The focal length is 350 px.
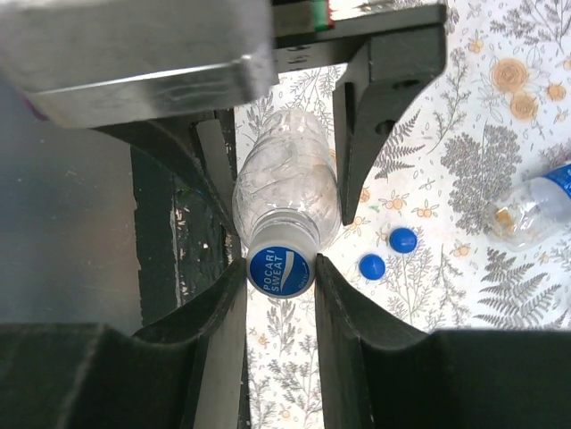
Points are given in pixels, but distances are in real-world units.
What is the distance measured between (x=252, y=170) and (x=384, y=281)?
0.291 metres

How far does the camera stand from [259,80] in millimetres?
56

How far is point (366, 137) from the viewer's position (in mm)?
141

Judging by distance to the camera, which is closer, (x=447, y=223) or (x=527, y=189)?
(x=527, y=189)

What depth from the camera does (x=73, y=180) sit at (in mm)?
480

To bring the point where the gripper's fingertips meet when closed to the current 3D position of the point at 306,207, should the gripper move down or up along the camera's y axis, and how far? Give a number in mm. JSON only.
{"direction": "up", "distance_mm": 24}

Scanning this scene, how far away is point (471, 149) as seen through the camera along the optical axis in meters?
0.414

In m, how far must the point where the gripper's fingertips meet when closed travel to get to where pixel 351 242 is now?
0.293

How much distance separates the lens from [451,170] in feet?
1.367

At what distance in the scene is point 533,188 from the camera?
36.8 centimetres

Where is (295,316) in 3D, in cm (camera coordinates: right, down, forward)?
(1.2, 12.3, 43.8)

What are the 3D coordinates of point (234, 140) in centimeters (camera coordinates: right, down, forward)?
(-6.7, -10.1, 45.8)

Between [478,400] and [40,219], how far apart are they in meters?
0.582

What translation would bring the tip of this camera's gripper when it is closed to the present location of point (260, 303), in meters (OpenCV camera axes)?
(-0.031, 0.088, 0.295)

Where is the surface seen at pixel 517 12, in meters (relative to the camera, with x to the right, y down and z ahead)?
(0.273, -0.242, 0.410)

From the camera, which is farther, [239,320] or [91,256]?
[91,256]

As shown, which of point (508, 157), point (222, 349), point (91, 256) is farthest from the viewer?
point (91, 256)

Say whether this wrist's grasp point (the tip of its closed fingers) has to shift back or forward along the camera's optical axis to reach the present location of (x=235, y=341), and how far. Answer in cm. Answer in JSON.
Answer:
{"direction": "back", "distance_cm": 6.1}

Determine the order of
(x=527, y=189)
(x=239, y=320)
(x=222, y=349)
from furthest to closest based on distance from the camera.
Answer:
(x=527, y=189) > (x=239, y=320) > (x=222, y=349)

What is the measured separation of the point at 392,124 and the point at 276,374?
387mm

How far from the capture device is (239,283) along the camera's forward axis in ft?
0.368

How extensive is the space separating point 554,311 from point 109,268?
55.5cm

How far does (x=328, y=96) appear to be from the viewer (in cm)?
43.6

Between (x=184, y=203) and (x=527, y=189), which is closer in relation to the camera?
(x=527, y=189)

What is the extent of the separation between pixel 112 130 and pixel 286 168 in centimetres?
9.0

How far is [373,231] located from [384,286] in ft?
0.224

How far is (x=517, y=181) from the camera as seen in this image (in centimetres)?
40.7
